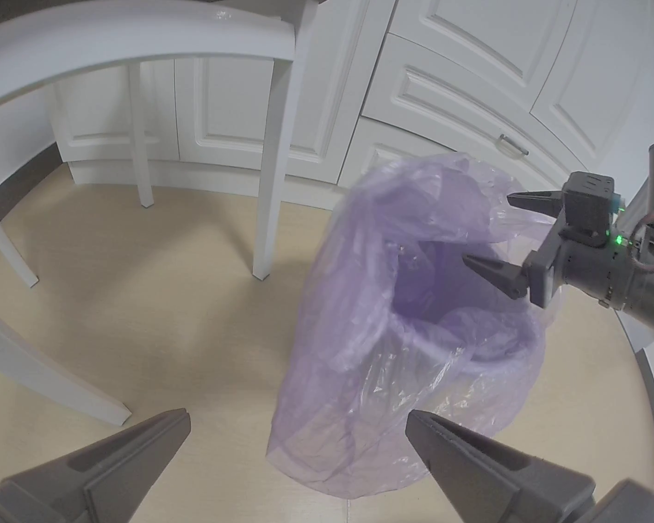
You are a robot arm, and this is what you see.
camera to the surface at 84,229 distance pls
A. 851 millimetres
B. 395 millimetres
Answer: B. 395 millimetres
camera to the surface at 226,251 distance pls
A. 330 millimetres
B. 466 millimetres
C. 929 millimetres
D. 658 millimetres
Answer: B. 466 millimetres
camera to the surface at 212,150 distance pls
A. 190 millimetres
B. 516 millimetres
C. 116 millimetres
D. 314 millimetres
Answer: B. 516 millimetres
camera to the surface at 322,195 distance pls
A. 645 millimetres
B. 307 millimetres
C. 146 millimetres
D. 1358 millimetres
Answer: A. 645 millimetres
camera to the surface at 226,118 distance pls
A. 326 millimetres
B. 470 millimetres
Answer: B. 470 millimetres
camera to the surface at 113,172 distance pls
A. 508 millimetres
B. 718 millimetres
Answer: A. 508 millimetres
I'd like the distance from the camera to the surface at 194,490.
A. 21 millimetres
B. 179 millimetres
C. 88 millimetres
D. 43 millimetres
Answer: B. 179 millimetres
Checking: how far is the surface at 226,251 from the surface at 212,150?
A. 262 millimetres
B. 422 millimetres
C. 678 millimetres
Answer: A. 262 millimetres
